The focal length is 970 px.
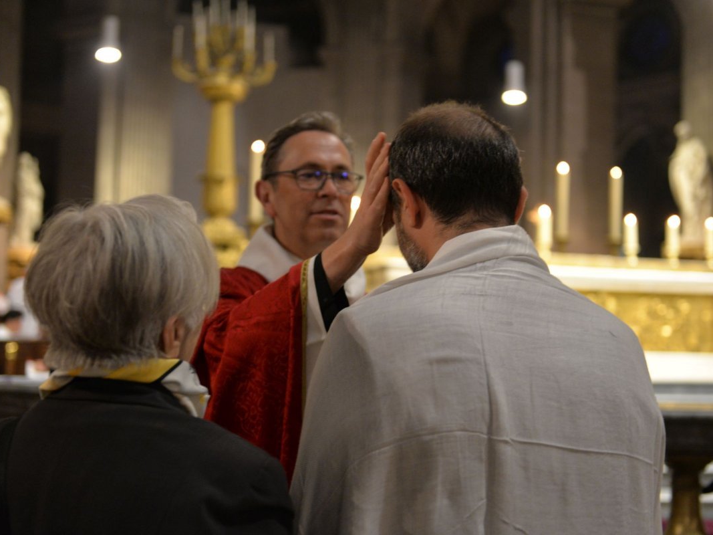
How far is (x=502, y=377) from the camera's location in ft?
4.64

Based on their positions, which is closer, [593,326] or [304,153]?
[593,326]

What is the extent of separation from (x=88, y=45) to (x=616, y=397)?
18240mm

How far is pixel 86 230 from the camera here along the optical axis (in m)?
1.42

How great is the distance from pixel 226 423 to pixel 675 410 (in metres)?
1.40

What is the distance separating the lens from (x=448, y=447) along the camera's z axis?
1.39 metres

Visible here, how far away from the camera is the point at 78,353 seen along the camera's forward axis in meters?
1.42

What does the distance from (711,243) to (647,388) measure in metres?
5.03

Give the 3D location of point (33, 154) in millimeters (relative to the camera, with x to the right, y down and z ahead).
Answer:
(-8863, -3104, 26672)

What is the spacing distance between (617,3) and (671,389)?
35.7ft

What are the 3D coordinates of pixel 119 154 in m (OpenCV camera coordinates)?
(-4.00, -1.90, 16.45)

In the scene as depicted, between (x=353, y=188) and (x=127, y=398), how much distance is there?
141 cm

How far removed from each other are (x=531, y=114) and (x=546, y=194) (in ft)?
4.45

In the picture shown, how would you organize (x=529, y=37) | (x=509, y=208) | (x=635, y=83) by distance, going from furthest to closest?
(x=635, y=83) > (x=529, y=37) > (x=509, y=208)

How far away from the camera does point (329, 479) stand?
1.48 metres

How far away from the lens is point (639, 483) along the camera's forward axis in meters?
1.47

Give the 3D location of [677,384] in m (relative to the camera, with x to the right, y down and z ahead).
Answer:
(1.87, 0.68, 5.68)

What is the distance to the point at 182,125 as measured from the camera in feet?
63.1

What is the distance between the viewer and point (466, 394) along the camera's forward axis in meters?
1.40

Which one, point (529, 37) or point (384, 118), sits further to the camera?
point (384, 118)

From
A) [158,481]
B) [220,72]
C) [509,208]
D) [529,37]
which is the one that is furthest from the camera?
[529,37]

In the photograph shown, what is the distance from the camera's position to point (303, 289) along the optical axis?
2.07 meters

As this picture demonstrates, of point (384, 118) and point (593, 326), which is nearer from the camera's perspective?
point (593, 326)
